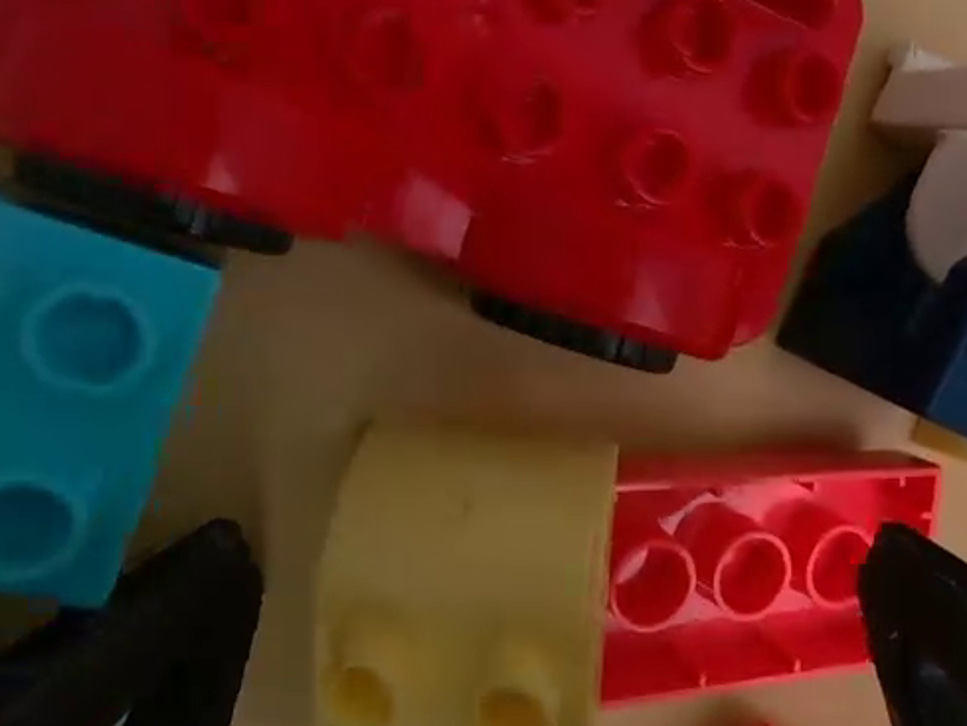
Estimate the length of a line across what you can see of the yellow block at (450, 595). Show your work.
True span ≈ 3.3 cm
Endpoints: (316, 586), (602, 607)
Span in the image = sqrt((602 - 316)^2 + (607 - 586)^2) = 287 px
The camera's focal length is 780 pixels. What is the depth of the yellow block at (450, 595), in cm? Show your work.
Depth = focal length * true span / span in the image = 780 * 3.3 / 287 = 9.0 cm
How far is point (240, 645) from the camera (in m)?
0.091
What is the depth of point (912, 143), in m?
0.126
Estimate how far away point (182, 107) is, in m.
0.069
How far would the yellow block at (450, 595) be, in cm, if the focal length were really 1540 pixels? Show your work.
Depth = focal length * true span / span in the image = 1540 * 3.3 / 287 = 17.7 cm
